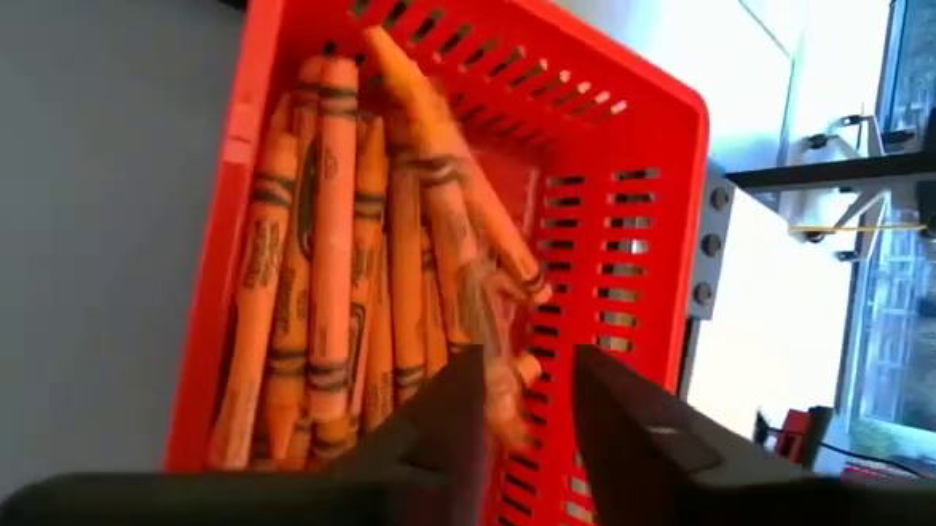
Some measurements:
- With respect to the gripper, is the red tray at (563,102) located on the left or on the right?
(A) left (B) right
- B
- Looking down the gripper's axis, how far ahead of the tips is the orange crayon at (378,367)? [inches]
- 0.7in
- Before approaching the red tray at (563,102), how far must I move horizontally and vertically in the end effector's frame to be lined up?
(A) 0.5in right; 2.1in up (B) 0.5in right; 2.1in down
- A
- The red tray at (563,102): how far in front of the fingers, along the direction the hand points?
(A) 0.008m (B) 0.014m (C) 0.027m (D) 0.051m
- D
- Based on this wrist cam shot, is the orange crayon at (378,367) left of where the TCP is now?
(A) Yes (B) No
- A
